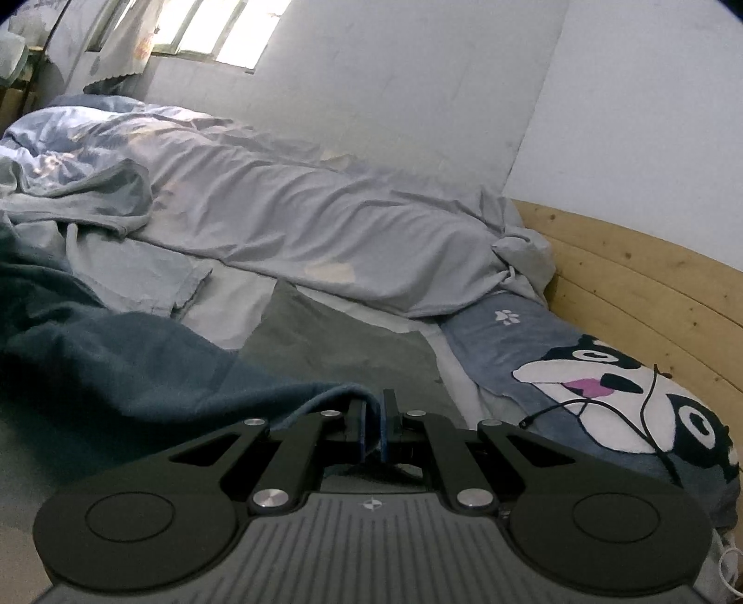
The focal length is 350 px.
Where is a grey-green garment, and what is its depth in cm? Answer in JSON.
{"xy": [303, 338], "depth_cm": 34.9}
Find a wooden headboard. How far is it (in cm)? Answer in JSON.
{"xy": [659, 300], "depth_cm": 53.7}
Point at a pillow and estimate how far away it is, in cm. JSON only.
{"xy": [584, 395], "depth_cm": 33.5}
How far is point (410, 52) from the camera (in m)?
1.099
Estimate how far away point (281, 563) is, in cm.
3.9
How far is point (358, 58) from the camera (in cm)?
108.7
